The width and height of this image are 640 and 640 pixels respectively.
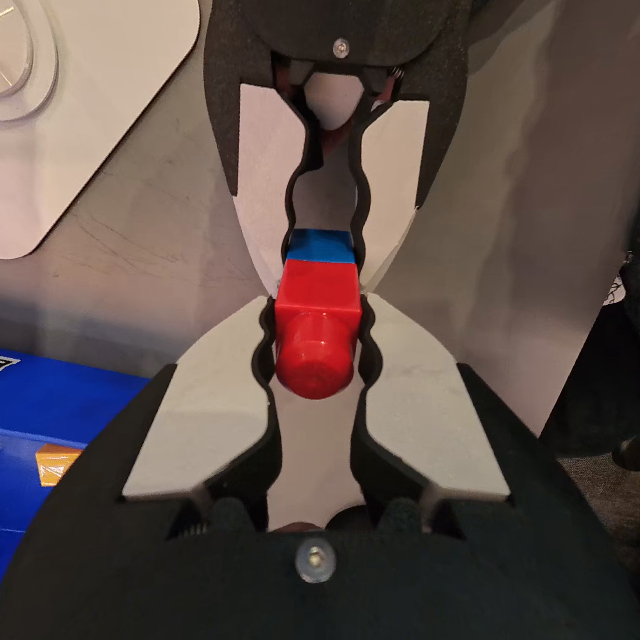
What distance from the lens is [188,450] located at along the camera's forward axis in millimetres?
68

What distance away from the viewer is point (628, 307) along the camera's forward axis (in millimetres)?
310

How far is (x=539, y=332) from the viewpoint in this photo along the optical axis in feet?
0.988

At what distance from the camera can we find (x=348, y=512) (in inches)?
13.14

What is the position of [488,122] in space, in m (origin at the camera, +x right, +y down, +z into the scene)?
(0.122, -0.143, 0.245)

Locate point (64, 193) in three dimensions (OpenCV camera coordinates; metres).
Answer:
(-0.174, -0.086, 0.227)

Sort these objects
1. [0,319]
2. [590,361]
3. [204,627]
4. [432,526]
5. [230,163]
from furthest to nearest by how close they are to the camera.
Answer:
[590,361]
[0,319]
[230,163]
[432,526]
[204,627]

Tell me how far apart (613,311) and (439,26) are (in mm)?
349

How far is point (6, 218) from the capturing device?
0.228 metres

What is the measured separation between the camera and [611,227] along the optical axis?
0.913 ft

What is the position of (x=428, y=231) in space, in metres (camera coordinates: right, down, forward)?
(0.086, -0.070, 0.264)

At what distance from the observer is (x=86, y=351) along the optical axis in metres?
0.263

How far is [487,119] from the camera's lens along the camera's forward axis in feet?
0.802

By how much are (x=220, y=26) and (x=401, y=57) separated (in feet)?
0.211

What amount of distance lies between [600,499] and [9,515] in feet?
6.382

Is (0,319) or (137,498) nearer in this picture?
(137,498)

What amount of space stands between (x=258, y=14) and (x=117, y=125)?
0.510 feet

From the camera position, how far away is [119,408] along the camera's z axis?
21.6cm

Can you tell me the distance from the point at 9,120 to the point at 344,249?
0.229m

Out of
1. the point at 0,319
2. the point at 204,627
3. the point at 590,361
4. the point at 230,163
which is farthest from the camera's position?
the point at 590,361

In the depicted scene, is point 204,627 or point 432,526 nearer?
point 204,627

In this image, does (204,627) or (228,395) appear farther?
(228,395)

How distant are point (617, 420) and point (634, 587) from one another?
162.1 centimetres
